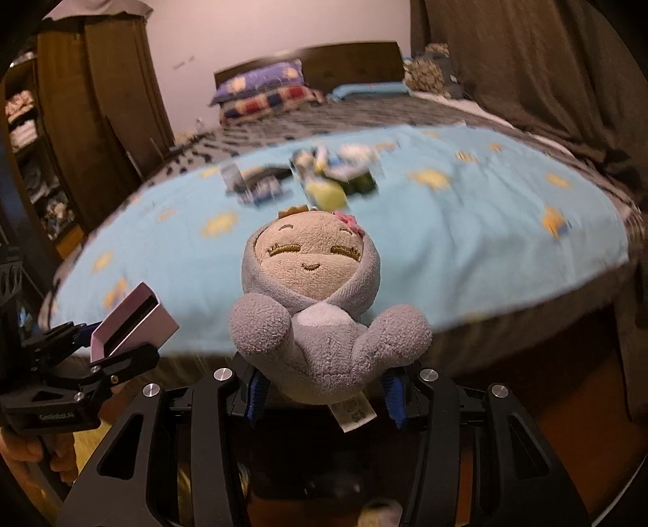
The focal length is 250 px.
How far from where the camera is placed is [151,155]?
1.381 m

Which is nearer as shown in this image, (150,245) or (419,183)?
(419,183)

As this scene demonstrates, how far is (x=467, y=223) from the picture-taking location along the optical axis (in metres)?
0.217

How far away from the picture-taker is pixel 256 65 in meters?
1.425

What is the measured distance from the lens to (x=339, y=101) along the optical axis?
1.385 m

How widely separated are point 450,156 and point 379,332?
16.34 inches

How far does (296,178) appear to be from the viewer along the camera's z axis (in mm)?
386

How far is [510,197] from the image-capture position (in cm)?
24.1

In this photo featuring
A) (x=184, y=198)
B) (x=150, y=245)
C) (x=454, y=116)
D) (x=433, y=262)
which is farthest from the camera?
(x=454, y=116)

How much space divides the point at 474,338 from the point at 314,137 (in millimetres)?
607

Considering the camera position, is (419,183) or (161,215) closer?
(419,183)

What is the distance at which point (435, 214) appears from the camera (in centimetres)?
22.8

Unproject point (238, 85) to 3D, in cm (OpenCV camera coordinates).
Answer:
(-56.1, -119.9, 125.9)

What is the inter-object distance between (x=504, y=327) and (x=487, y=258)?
8.2 cm

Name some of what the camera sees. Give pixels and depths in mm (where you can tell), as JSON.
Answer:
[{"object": "grey plush doll", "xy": [320, 292], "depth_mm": 107}, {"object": "wooden wardrobe", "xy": [101, 101]}]

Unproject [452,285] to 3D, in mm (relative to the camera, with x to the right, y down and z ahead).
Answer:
(113, 16, 196)

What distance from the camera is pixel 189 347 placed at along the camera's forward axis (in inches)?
8.62

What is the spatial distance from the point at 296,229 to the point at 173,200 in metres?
0.490
